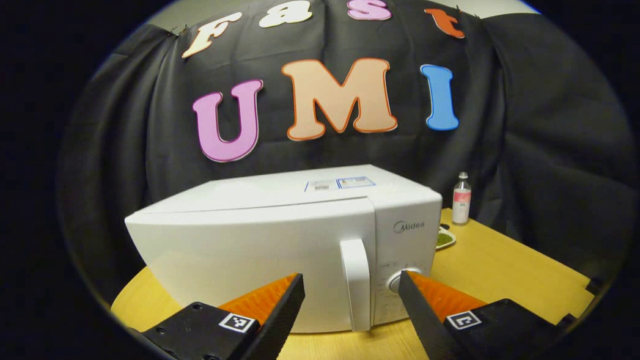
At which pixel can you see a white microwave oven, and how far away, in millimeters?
(275, 241), 170 millimeters

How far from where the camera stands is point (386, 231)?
162mm

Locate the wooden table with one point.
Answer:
(507,271)

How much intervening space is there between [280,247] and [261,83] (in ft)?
1.92

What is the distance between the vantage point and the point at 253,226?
168mm

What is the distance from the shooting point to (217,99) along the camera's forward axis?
562 millimetres

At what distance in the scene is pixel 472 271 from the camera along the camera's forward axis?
0.28 meters

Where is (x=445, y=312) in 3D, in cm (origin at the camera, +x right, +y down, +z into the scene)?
(6.3, 8.0, 6.3)

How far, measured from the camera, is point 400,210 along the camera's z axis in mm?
159

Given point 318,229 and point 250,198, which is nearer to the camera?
point 318,229

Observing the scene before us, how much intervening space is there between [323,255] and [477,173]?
0.76 meters

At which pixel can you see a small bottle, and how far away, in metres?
(461,198), 0.467 metres

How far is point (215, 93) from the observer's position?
558 mm

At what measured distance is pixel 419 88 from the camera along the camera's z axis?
529mm

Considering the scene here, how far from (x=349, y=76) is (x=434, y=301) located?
0.63 m

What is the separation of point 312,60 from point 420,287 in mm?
678

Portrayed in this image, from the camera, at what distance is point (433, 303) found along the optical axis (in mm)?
76

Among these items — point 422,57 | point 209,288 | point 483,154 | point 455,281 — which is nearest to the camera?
point 209,288

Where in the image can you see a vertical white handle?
(357, 283)

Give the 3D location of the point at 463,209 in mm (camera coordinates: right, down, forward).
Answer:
(429, 100, 470)

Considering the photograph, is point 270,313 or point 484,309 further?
point 270,313
